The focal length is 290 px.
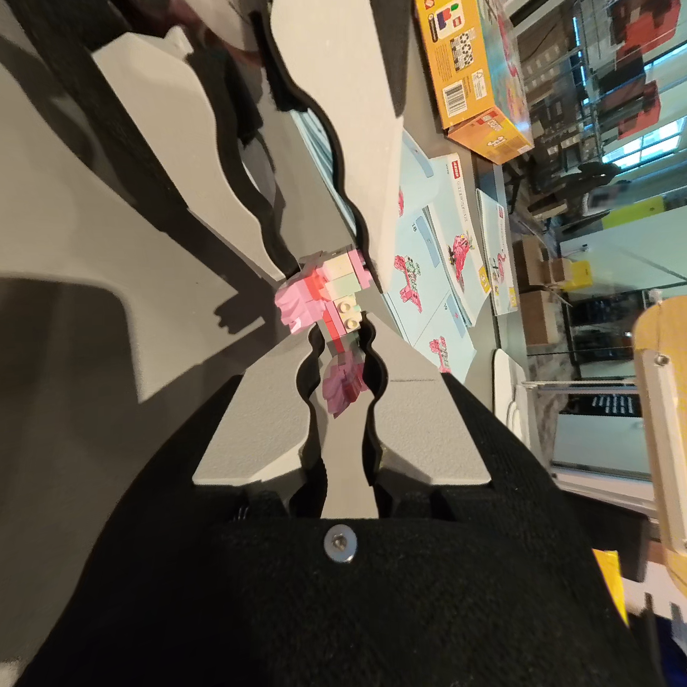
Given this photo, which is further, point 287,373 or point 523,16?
point 523,16

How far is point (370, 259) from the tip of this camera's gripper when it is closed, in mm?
46

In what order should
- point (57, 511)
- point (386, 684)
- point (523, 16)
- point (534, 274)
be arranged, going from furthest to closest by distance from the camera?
1. point (534, 274)
2. point (523, 16)
3. point (57, 511)
4. point (386, 684)

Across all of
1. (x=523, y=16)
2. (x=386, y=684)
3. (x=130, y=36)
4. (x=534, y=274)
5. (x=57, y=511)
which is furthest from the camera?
(x=534, y=274)

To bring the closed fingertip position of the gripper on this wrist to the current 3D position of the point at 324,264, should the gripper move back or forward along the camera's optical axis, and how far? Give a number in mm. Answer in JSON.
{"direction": "back", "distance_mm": 44}

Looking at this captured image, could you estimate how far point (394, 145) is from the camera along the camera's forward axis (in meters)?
0.09

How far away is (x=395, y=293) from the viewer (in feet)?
0.82

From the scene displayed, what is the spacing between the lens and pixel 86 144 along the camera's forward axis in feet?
0.37

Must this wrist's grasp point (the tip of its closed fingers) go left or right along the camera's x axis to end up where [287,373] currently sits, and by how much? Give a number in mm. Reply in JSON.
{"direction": "left", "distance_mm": 18}

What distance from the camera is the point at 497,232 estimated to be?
1.621 feet

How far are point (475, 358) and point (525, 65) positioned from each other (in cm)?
379.1

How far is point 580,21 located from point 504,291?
3642mm

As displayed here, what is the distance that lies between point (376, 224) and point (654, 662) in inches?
99.56

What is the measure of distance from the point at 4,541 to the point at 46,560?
1.4 centimetres

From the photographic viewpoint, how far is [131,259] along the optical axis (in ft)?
0.39

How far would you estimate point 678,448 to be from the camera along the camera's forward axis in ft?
1.00

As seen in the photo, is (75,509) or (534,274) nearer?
(75,509)

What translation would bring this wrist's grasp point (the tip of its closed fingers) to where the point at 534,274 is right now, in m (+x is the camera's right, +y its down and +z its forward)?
(1.700, -0.602, 2.408)

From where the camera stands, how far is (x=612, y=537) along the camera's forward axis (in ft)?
6.72

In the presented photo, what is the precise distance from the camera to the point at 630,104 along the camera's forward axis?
3.31m

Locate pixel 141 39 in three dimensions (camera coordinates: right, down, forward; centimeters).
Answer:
(-5.2, -7.8, 7.4)

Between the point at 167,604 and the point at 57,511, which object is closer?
the point at 167,604

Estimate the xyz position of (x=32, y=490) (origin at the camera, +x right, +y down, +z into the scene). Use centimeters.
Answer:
(-10.1, 4.8, 9.4)

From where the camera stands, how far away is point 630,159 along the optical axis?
15.578 feet

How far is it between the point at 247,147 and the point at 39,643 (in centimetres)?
22.3

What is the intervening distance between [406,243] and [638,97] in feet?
17.07

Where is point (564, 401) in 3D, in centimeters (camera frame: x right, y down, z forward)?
(356.2, 93.0, 463.9)
